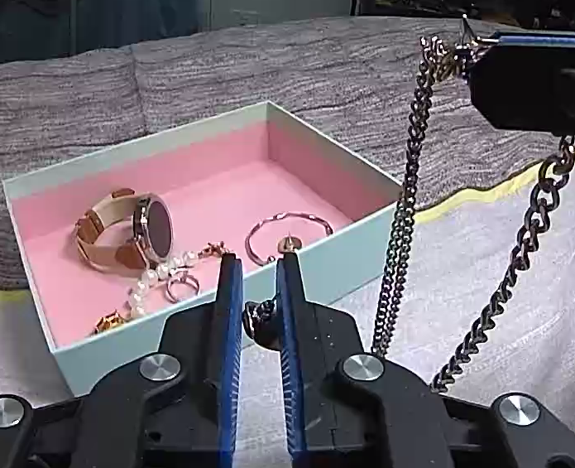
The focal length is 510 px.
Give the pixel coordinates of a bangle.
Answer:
(287, 241)

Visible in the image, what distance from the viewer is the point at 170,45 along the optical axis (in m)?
0.571

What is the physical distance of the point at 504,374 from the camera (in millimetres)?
231

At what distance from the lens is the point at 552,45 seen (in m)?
0.089

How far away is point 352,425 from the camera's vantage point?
78 millimetres

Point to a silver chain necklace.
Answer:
[404, 215]

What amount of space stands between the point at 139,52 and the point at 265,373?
17.78 inches

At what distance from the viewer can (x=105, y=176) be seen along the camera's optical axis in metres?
0.314

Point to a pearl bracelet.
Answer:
(166, 273)

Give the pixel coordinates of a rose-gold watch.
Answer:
(133, 232)

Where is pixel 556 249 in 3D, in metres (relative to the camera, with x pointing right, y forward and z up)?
(0.172, 0.295, -0.017)

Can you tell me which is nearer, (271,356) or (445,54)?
(445,54)

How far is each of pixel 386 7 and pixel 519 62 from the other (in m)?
0.901

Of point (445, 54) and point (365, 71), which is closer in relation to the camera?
point (445, 54)

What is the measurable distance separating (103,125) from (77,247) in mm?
173

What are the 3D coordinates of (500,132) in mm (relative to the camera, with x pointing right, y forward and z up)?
(185, 408, 81)

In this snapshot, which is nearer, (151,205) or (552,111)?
(552,111)

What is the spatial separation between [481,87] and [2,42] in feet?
3.511

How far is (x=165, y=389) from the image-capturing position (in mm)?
78

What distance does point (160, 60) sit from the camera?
53.5 centimetres

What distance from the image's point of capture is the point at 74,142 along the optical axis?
1.308 feet
